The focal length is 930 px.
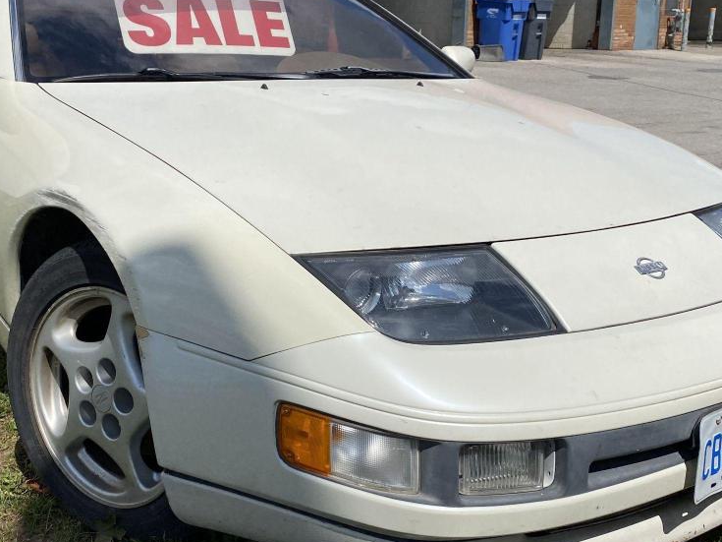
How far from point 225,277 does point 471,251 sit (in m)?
0.47

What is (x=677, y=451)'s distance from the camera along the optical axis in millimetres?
1756

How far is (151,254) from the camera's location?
6.02 ft

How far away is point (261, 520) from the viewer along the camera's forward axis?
1754 millimetres

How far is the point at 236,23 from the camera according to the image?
290cm

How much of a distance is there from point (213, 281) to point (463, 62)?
6.55ft

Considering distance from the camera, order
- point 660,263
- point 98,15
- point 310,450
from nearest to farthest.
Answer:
point 310,450
point 660,263
point 98,15

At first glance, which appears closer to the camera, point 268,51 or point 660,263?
point 660,263

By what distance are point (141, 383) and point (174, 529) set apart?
0.33m

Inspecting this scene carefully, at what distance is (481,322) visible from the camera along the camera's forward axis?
1685mm

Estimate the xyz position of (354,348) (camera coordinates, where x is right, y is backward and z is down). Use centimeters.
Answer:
(-1, -159, 13)

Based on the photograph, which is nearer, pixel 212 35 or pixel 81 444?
pixel 81 444

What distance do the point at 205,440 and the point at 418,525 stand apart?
0.44 metres

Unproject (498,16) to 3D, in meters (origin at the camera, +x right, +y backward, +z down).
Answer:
(2.47, -16.89, -4.59)

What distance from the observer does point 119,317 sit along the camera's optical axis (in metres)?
2.01

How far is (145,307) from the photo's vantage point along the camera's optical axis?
5.94 feet

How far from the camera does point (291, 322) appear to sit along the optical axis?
1.64 metres

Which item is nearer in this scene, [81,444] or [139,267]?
[139,267]

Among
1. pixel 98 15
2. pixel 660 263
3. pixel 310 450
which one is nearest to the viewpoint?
pixel 310 450

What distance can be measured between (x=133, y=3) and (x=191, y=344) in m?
1.42

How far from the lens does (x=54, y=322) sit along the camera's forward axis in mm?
2187

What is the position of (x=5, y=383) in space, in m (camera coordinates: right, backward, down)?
(-1.14, -2.95, 0.36)

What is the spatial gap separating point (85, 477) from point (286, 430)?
784 millimetres
